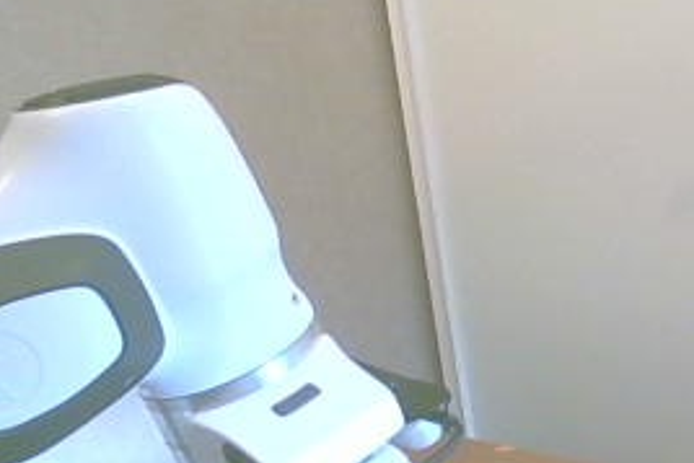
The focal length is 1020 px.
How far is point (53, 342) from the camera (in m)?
0.38
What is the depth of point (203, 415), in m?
0.44
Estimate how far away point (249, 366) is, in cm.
43.6
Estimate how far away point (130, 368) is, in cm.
39.9
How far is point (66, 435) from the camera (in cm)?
40.0
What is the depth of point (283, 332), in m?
0.45
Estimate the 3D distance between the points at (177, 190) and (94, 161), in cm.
3.2
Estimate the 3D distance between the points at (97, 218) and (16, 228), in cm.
2.9
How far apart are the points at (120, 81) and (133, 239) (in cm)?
6.3
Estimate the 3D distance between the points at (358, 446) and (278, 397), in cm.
4.5
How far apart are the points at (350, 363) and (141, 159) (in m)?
0.13
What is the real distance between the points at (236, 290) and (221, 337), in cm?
2.1
